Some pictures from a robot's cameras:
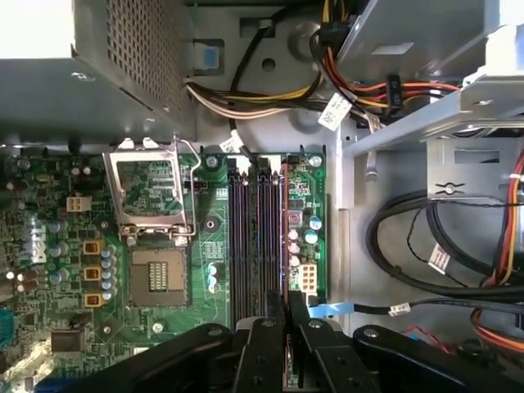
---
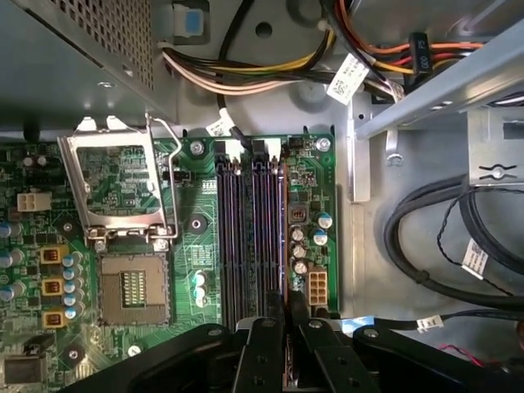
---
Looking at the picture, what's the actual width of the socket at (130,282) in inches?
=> 1.5 inches, roughly.
